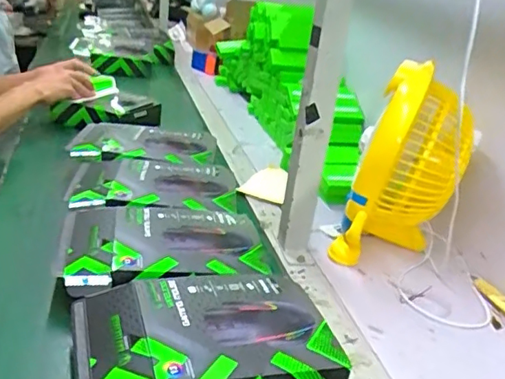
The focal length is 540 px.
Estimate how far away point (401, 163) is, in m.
0.689
